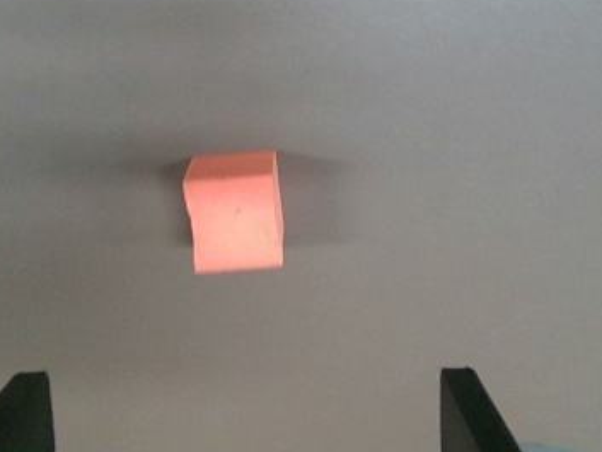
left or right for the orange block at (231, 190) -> Easy: left.
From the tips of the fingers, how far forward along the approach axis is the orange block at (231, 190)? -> 26.0 cm.
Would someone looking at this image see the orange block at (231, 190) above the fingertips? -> Yes.
